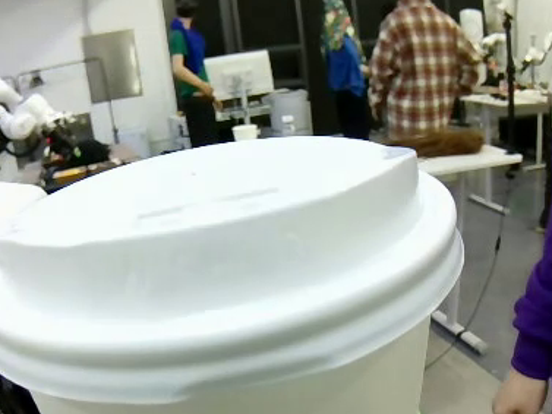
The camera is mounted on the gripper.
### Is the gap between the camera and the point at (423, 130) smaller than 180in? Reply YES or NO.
YES

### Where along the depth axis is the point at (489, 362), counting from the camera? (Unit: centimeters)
~214.2cm

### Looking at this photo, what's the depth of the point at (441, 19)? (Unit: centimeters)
~241.0cm

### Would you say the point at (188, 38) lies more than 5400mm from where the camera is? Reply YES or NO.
NO

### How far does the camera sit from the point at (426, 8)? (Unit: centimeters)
~237.9cm

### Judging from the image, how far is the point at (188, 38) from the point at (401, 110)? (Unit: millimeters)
~2310mm

